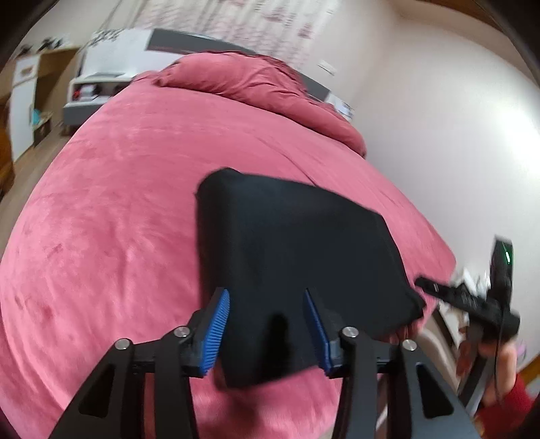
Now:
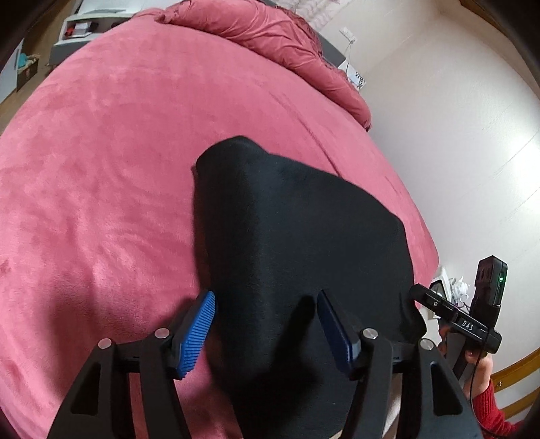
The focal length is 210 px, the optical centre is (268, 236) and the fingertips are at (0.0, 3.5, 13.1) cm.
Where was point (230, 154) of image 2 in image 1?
[216, 176]
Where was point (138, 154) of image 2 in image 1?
[156, 185]
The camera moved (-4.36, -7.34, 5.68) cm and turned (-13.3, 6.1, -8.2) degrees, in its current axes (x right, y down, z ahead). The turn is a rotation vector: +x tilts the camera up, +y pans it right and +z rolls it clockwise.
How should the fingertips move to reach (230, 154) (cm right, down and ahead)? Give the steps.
Same point in image 1: (216, 176)
Lens distortion: small
Corrected for the turn = (216, 176) rotated by (13.3, -6.1, 8.2) degrees = (199, 105)
Disparity in y = 105 - 154 = -49 px
Pixels from centre = 105 - 236 = -131 px
Depth = (focal length * move down - pixels from centre * move ahead) / disparity = (210 * (-7.34) - (-131) * 5.68) / (-49) = (-1541.4 - (-744.08)) / (-49) = -797.32 / (-49) = 16.3 cm
Right of the camera ~ -3.1 cm
Down from the camera ~ -6.7 cm
From the fingertips = (right, down, depth) - fingertips = (-3.1, -6.7, 16.3) - (0.0, 3.5, 13.1) = (-3.1, -10.2, 3.2) cm
Between the fingers? no
